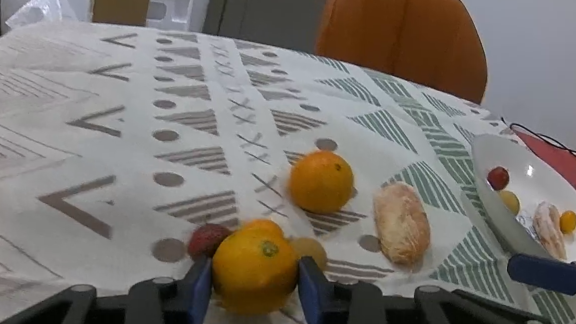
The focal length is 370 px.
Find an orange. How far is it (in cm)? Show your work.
Location: (320, 180)
Edges: (289, 182), (353, 182)
Apparent size = 353 − 289 = 64 px
True size ≈ 4.0 cm
Distance from the camera = focal length × true size ÷ apparent size = 370 × 4.0 ÷ 64 = 23.1 cm
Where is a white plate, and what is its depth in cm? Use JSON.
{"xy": [535, 182], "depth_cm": 33.6}
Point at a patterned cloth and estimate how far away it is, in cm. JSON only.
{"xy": [75, 157], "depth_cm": 21.2}
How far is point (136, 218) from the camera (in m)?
0.19
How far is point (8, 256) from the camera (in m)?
0.15
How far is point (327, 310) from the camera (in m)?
0.10
